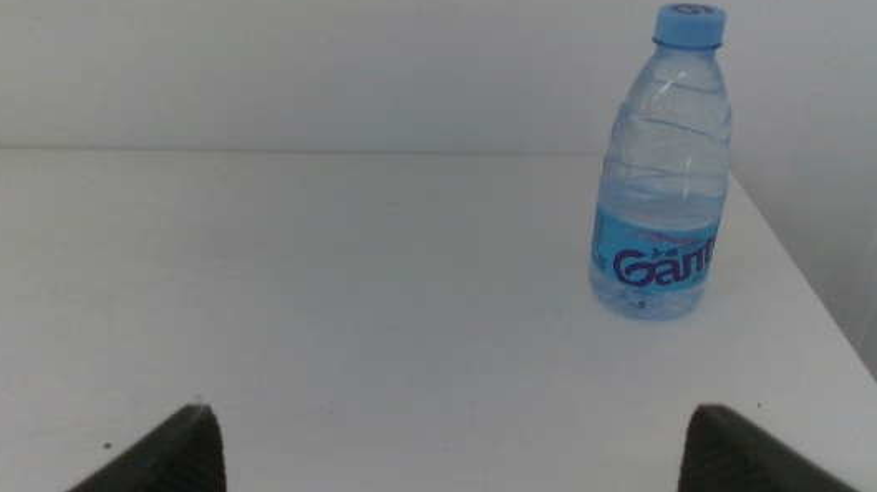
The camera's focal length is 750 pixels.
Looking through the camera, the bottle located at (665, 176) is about 39 cm away.
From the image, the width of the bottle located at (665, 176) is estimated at 6 cm.
